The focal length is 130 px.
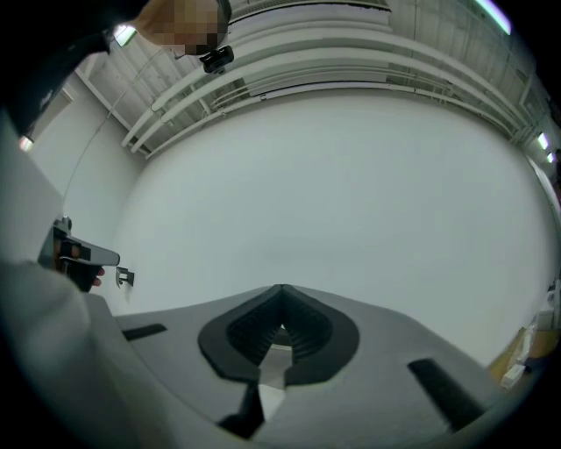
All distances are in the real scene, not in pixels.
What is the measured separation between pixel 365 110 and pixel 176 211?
1.301m

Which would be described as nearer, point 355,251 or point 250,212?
point 355,251

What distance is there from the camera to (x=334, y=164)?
0.492 m

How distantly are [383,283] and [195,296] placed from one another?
636mm

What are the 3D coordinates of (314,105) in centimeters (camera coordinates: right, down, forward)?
(23.1, -80.4, 73.9)

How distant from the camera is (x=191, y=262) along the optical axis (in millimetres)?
481

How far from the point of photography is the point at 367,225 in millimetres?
368

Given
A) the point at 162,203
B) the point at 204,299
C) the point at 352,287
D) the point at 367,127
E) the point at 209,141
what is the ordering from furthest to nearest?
the point at 209,141 → the point at 162,203 → the point at 367,127 → the point at 204,299 → the point at 352,287

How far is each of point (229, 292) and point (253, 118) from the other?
1104mm

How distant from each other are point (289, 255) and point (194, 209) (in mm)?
541

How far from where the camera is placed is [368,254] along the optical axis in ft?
1.102

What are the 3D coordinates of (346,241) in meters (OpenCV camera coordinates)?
(0.195, 0.063, 0.368)

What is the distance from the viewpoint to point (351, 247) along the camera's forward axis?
35.8cm

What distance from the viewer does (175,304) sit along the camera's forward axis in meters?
0.421

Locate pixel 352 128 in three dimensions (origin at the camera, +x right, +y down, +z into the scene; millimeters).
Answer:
(374, -481, 559)

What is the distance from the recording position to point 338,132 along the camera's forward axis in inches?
22.33

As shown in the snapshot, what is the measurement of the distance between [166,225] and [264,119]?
939mm

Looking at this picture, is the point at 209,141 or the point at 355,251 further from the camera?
the point at 209,141

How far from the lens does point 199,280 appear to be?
0.440 metres

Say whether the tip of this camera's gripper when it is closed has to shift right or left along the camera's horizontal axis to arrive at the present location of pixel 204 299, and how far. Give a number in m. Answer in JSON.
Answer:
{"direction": "left", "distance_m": 0.274}

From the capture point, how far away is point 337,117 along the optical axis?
624 millimetres

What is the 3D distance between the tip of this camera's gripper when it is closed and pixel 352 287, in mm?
319

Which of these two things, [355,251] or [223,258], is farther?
[223,258]

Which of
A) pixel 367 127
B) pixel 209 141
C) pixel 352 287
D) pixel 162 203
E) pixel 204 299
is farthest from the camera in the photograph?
pixel 209 141

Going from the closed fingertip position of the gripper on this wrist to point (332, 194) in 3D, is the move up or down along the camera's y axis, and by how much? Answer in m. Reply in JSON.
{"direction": "up", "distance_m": 0.145}

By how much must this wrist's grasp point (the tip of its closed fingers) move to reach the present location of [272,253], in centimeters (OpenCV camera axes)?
(-2.2, 5.1, 30.7)

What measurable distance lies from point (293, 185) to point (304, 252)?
0.257 meters
